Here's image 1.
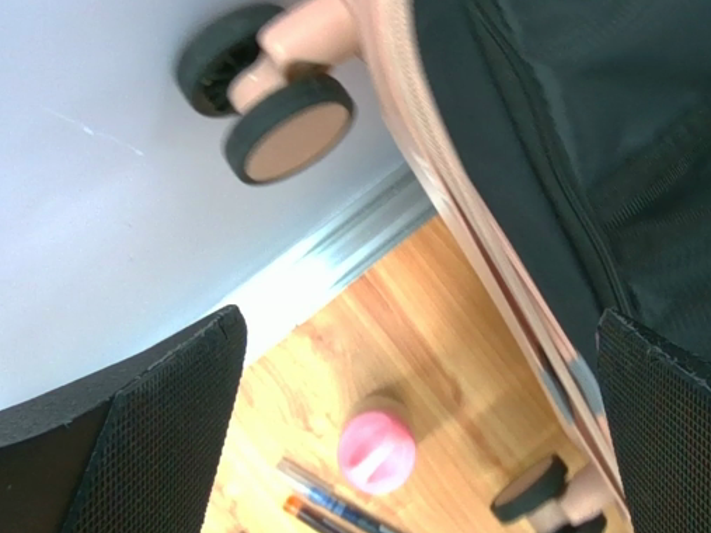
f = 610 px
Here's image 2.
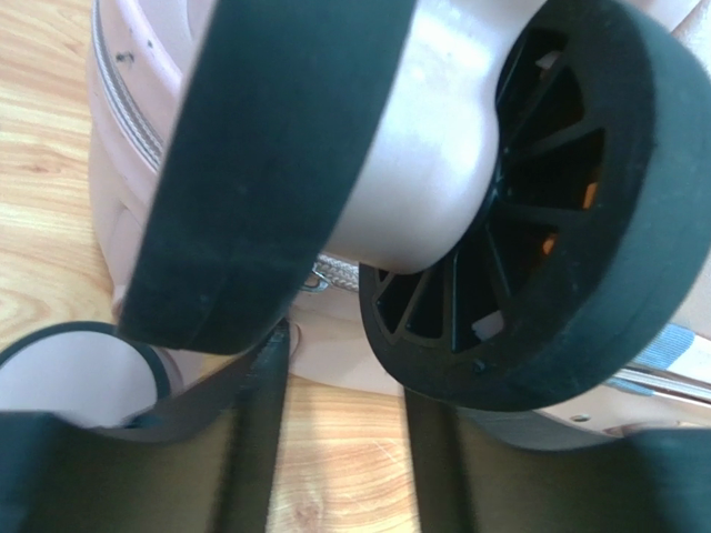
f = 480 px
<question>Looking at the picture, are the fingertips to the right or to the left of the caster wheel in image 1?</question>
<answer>left</answer>
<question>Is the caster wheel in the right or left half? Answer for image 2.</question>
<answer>right</answer>
